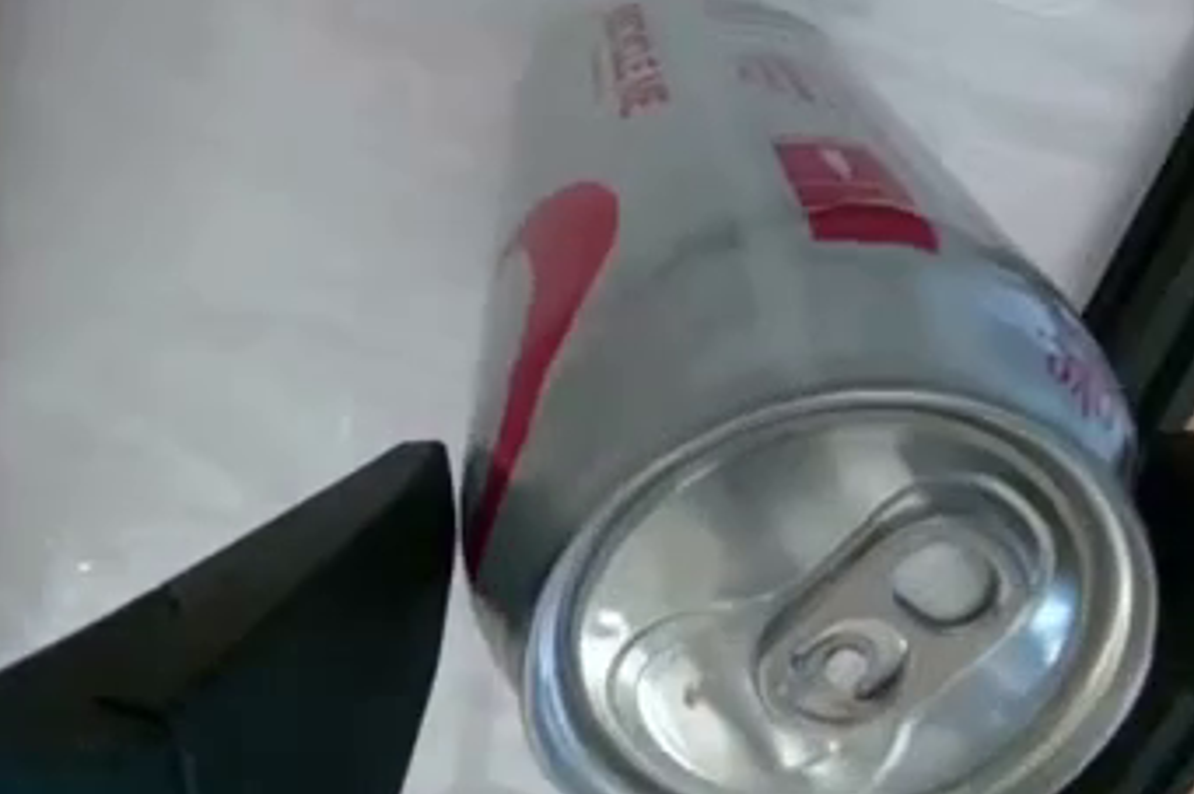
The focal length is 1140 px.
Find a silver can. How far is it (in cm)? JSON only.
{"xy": [793, 512], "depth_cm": 9.0}
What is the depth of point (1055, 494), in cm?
9.1
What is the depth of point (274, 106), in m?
0.194
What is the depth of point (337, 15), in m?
0.188
